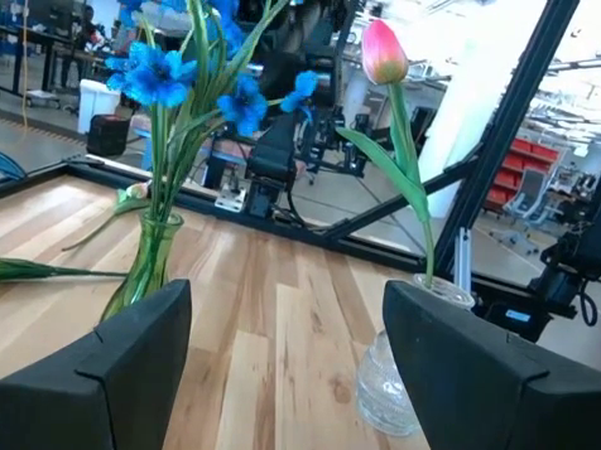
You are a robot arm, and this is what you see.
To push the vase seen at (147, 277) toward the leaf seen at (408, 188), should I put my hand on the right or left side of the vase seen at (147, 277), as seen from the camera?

left

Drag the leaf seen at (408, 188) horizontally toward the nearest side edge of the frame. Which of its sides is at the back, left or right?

left

